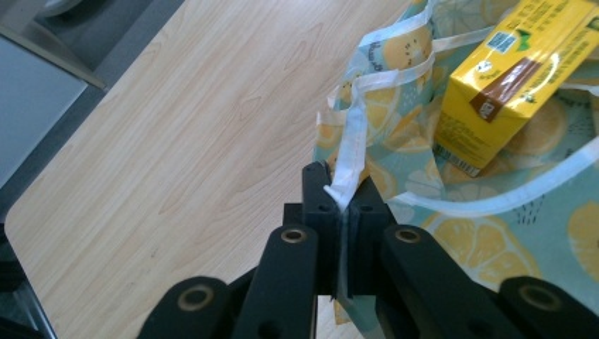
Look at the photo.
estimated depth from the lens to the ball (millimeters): Not in the image
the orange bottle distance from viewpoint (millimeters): Not in frame
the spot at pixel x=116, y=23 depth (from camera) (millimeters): 1358
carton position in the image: x=509, y=78
